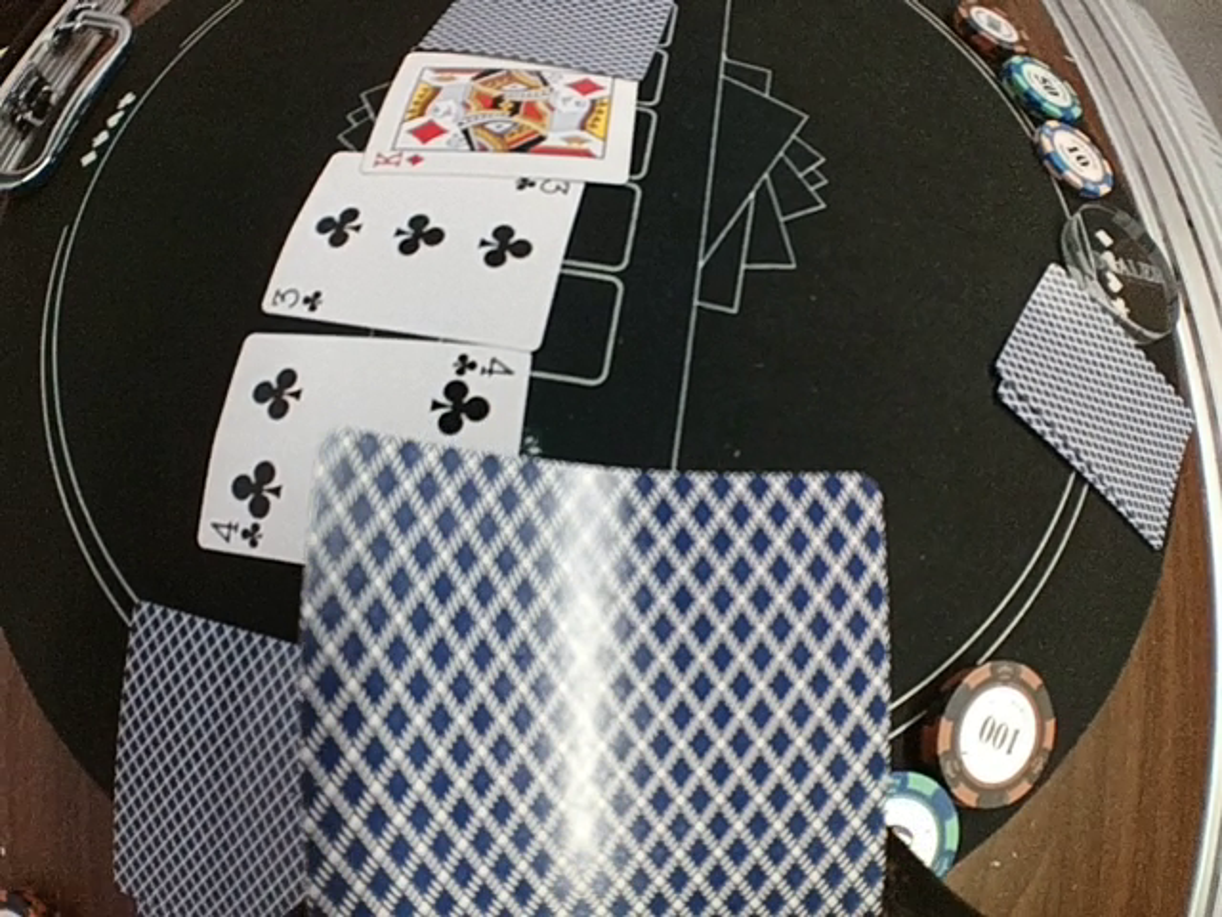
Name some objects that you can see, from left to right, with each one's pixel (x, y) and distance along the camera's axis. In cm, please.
- three of clubs card: [287, 392]; 15.6 cm
- three of clubs card: [442, 113]; 18.3 cm
- three of clubs card: [476, 260]; 17.0 cm
- blue poker chip: [923, 814]; 13.2 cm
- orange poker chip: [986, 29]; 21.7 cm
- orange poker chip: [993, 738]; 13.8 cm
- blue poker chip: [1035, 86]; 20.8 cm
- blue poker chip: [1066, 151]; 20.3 cm

